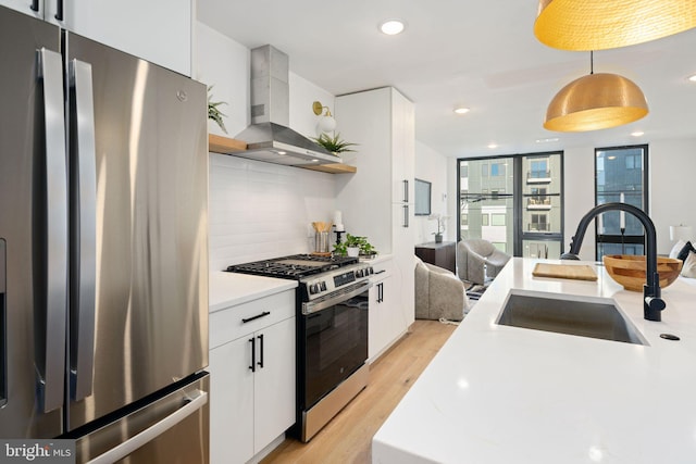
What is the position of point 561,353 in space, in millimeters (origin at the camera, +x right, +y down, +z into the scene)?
(536, 305, 900)

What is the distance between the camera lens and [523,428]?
58 centimetres

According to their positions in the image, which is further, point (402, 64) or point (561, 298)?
point (402, 64)

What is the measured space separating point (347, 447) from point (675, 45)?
11.3ft

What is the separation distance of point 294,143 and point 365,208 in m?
1.18

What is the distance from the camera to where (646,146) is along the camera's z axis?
5.97 m

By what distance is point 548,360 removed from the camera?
0.86 meters

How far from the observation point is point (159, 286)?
1158 mm

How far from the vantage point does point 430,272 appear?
437 centimetres

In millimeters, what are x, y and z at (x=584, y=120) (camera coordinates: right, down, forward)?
(1366, -647, 2072)

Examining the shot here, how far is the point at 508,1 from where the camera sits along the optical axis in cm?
195

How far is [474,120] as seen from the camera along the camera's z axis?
4.49 meters

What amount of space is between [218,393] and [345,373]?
104 centimetres

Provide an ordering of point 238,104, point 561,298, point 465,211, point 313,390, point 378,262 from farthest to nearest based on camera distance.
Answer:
point 465,211 > point 378,262 > point 238,104 > point 313,390 > point 561,298

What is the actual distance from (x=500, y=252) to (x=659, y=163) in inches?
109

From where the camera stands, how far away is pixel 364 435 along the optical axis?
2.12 metres

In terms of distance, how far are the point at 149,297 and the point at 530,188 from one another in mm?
7169

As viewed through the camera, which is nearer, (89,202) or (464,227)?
(89,202)

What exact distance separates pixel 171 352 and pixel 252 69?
2.08 meters

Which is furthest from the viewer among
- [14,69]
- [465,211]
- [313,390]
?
[465,211]

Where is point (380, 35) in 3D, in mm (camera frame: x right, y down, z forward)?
(208, -1274, 2322)

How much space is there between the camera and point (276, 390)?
1894mm

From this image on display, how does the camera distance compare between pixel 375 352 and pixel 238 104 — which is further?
pixel 375 352
